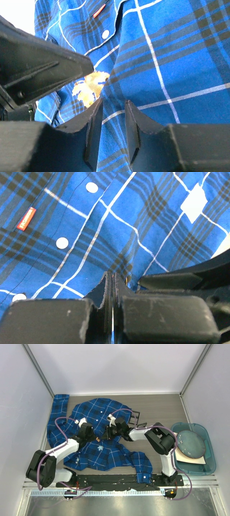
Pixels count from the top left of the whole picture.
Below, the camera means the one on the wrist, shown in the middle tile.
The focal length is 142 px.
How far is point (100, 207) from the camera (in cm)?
16.9
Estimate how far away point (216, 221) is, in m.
0.248
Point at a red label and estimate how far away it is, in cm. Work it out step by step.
Location: (26, 218)
Edge pixels: (19, 229), (34, 208)
Apparent size = √((34 − 19)² + (229 − 208)²) = 26 px
Physical size ≈ 2.6 cm
Depth = focal length × physical size / apparent size = 142 × 2.6 / 26 = 14.2 cm
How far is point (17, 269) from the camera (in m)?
0.149
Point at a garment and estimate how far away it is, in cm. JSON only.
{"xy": [151, 225], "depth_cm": 20.7}
